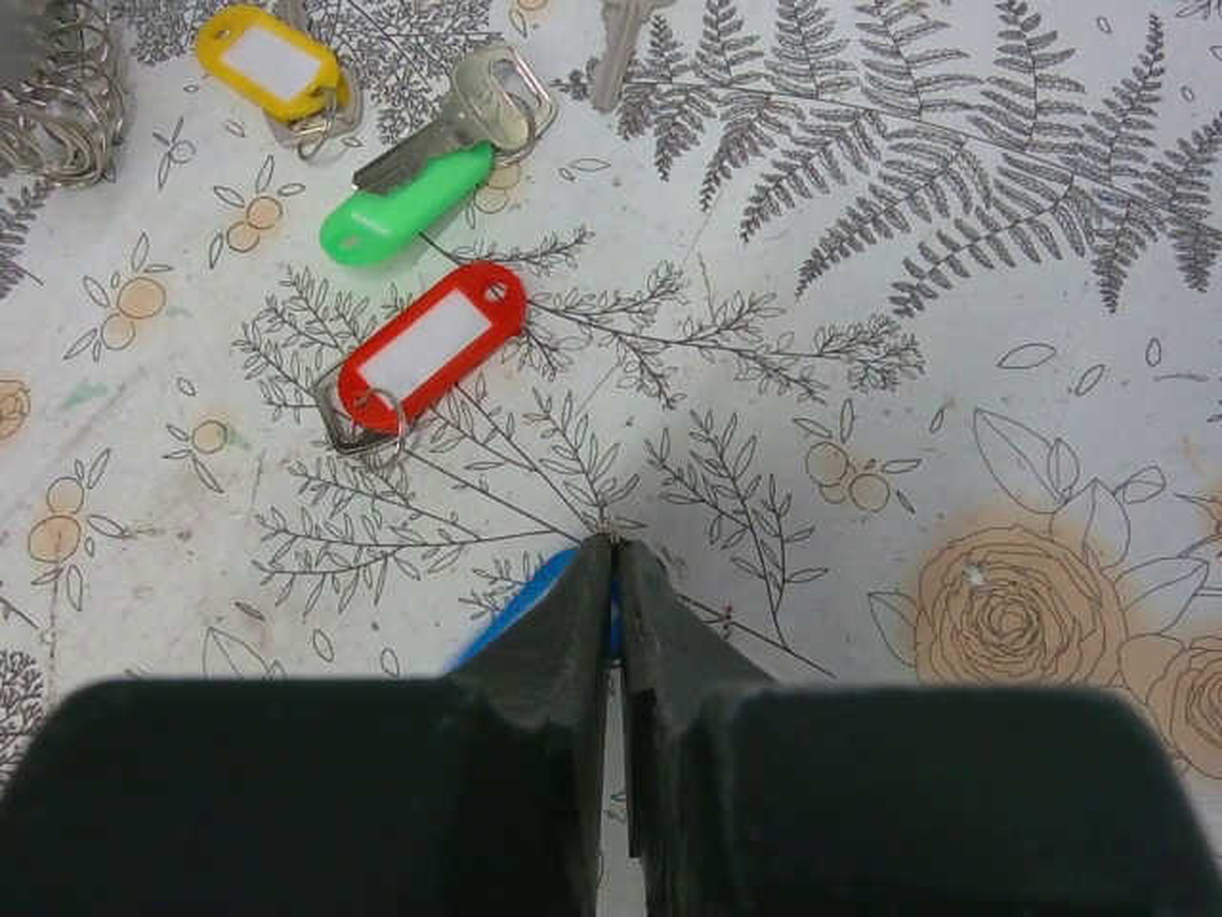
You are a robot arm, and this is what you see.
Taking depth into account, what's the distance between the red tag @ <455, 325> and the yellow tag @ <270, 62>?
92 mm
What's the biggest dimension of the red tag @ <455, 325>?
48 mm
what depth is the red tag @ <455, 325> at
169 mm
